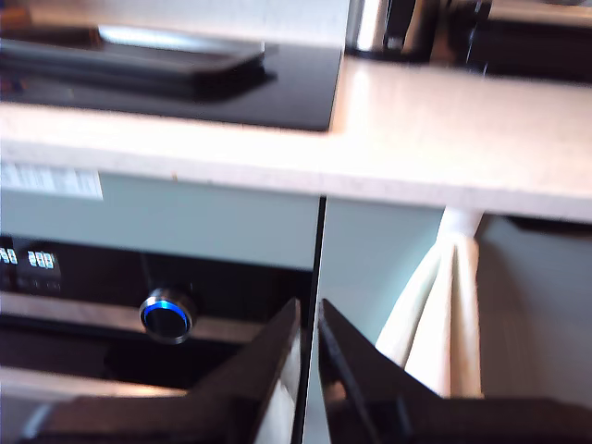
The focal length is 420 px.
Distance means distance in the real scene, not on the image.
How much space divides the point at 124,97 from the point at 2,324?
278 millimetres

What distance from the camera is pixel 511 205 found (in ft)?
0.972

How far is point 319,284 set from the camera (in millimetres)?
371

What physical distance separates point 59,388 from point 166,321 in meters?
0.155

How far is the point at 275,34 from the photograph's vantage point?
963 millimetres

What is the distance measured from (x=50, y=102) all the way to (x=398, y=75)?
1.489 ft

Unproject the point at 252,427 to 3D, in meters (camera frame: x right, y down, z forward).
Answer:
(-0.008, 0.033, 0.069)

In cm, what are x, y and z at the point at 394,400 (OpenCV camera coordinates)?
(1.3, 2.6, 6.0)

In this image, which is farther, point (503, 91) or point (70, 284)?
point (503, 91)

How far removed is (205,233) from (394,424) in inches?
12.42

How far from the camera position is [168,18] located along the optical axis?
3.198ft

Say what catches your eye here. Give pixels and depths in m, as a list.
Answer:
- pale towel (435, 315): 0.328 m
- switch (167, 315): 0.402 m

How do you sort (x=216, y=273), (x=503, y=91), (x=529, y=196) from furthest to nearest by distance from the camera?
1. (x=503, y=91)
2. (x=216, y=273)
3. (x=529, y=196)

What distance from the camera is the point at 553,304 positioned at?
0.355 metres

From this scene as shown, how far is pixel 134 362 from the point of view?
1.501 ft

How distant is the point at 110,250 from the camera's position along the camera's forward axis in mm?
386

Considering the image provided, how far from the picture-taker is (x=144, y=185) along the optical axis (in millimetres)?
338

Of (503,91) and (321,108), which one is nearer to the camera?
(321,108)
